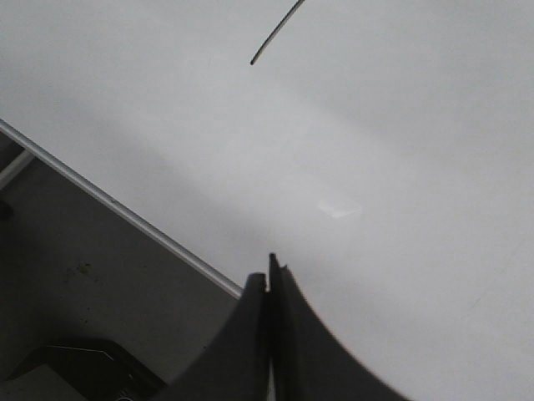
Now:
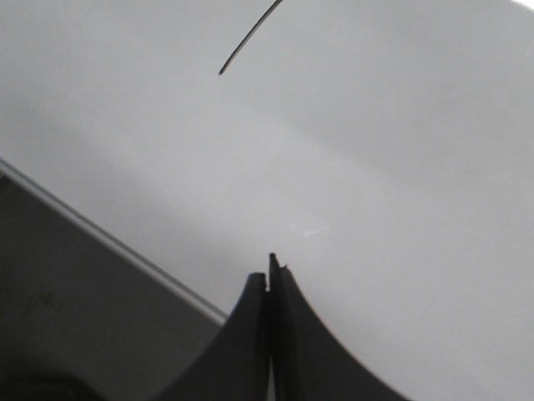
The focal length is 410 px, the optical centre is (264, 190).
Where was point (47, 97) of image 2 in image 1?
[81, 83]
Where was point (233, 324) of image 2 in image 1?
on the gripper
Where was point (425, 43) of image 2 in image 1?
[483, 31]
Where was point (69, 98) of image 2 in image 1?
[103, 84]
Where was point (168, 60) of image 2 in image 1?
[203, 47]
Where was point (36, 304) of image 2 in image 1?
[74, 277]
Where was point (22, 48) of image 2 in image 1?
[55, 34]
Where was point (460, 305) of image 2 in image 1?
[506, 309]
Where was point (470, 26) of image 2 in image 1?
out of view
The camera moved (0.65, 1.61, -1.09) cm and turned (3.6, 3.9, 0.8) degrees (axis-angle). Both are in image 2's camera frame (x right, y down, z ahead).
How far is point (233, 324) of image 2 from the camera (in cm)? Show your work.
Match in image 1: it moves with the camera, so can't triangulate
Depth by eye ≈ 8.5 cm
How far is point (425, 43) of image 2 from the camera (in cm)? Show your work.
Match in image 1: (483, 31)
Lens distortion: small
Without the rotation = (483, 31) rotated by (-3.6, -3.9, -0.8) degrees = (442, 62)
Parallax in y = 62 − 43 = 19 px
Pixels from centre = 62 − 190 = -128 px
Depth = (focal length × move down − pixels from centre × move ahead) / parallax = (410 × 1.61 − (-128) × (-1.09)) / 19 = (660.1 − 139.52) / 19 = 520.58 / 19 = 27.4 cm
